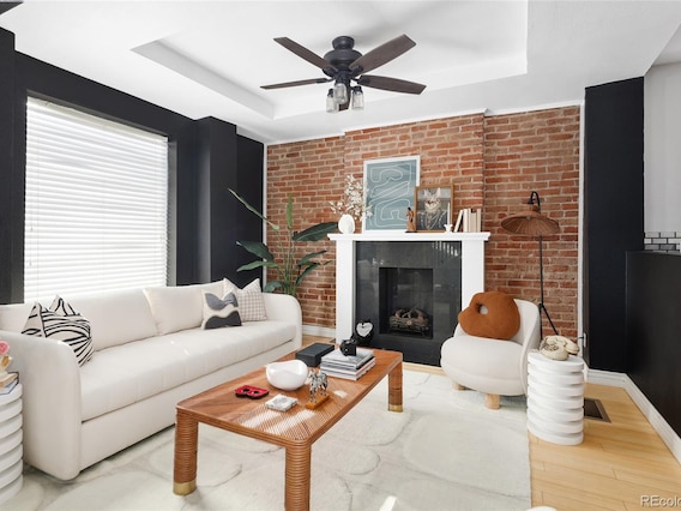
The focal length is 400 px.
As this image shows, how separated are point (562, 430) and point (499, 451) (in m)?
0.45

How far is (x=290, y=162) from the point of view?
17.6 feet

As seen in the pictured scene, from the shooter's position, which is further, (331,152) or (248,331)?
(331,152)

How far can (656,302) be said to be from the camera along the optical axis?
269 centimetres

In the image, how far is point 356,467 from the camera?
83.7 inches

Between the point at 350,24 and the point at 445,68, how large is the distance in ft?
3.86

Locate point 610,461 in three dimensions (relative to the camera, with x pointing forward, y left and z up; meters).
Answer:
(2.25, -1.51, -1.15)

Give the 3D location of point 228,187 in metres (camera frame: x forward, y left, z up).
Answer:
(4.61, 1.30, 0.79)

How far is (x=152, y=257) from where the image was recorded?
4099 mm

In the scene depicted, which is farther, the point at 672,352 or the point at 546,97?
the point at 546,97

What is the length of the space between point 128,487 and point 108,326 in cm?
127

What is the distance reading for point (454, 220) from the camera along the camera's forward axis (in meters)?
4.16

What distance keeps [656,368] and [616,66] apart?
7.26 ft

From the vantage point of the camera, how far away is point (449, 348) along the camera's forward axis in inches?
125

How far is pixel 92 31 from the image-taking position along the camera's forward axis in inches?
99.9

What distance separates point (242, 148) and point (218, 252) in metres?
1.49

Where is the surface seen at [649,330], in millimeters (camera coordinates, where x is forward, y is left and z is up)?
(2825, -2161, -525)

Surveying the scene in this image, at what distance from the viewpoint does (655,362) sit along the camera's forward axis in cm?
267

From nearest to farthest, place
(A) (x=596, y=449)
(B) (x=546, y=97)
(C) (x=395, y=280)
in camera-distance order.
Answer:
(A) (x=596, y=449), (B) (x=546, y=97), (C) (x=395, y=280)

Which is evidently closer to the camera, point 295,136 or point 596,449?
point 596,449

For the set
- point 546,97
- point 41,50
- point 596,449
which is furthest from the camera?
point 546,97

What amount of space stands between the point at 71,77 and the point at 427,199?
11.1ft

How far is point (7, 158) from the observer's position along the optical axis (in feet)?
8.49
